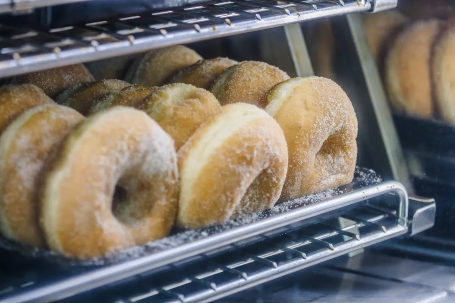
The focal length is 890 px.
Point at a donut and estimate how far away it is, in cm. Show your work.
Position in the image: (98, 180)
Opposite edges: (61, 252), (155, 123)
Size in pixels = sqrt((155 - 61)^2 + (252 - 123)^2) = 160 px
True size: about 9.3 cm
Distance from the camera = focal length * true size / size in pixels = 890 * 9.3 / 160 = 51.7 cm
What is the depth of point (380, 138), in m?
0.71
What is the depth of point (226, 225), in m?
0.56
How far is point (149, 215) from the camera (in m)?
0.54
